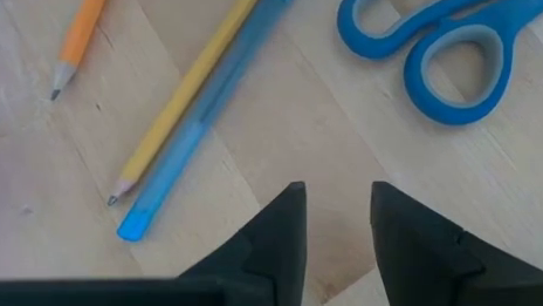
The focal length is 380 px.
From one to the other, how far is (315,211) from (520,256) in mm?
75

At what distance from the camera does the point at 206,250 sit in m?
0.134

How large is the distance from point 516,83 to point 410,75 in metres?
0.048

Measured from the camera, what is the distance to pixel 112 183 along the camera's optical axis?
141 mm

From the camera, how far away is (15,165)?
0.473 ft

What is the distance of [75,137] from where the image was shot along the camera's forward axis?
146mm

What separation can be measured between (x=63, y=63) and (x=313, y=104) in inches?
3.75

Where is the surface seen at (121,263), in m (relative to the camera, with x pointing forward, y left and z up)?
(0.135, 0.050, -0.037)

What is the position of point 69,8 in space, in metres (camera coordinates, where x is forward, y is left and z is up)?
(0.159, 0.081, 0.058)

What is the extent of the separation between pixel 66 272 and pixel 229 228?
5.5 centimetres

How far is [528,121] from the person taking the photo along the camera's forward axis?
140mm

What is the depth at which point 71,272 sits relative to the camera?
0.135 metres

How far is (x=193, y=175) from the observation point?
0.141m

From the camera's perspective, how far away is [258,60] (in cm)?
15.1
